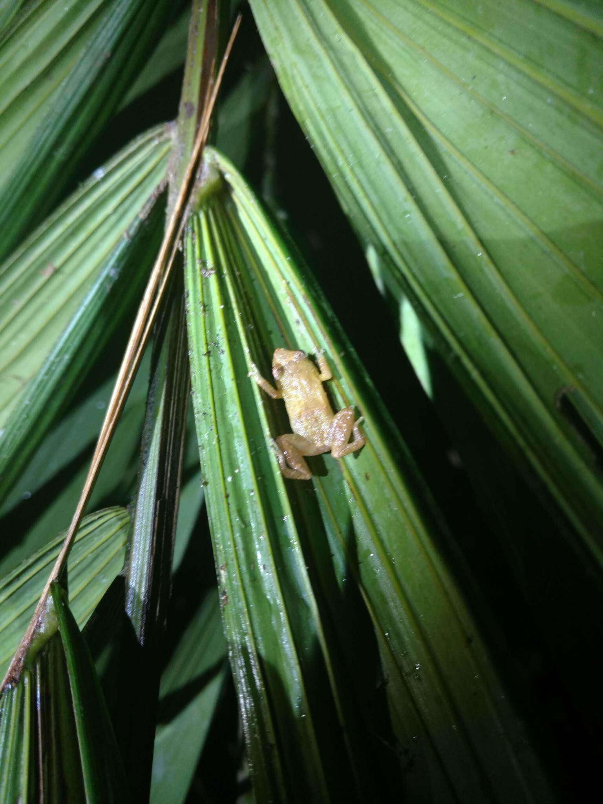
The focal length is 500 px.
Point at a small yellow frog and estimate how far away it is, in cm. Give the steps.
Position in the image: (308, 413)
Opposite edges: (285, 349), (311, 476)
Apparent size = sqrt((311 - 285)^2 + (476 - 349)^2) = 130 px
True size ≈ 2.5 cm
Depth = focal length * true size / apparent size = 500 * 2.5 / 130 = 9.6 cm
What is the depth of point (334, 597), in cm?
8.2
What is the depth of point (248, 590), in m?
0.083
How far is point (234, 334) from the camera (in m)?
0.096
